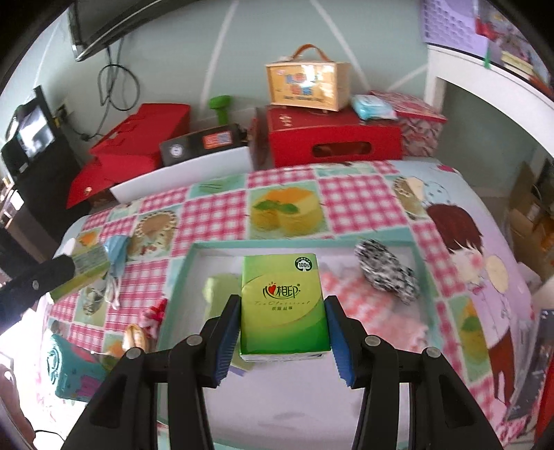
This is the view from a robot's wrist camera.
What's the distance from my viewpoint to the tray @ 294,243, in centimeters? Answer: Somewhere near 25.5 cm.
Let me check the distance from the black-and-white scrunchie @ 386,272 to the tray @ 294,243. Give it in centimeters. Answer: roughly 11.5 cm
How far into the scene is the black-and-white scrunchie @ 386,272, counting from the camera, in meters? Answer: Somewhere near 0.176 m.
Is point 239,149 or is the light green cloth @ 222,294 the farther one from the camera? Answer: It's point 239,149.
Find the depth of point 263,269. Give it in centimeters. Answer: 12.4 cm, roughly.
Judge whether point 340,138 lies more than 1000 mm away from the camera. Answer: No.
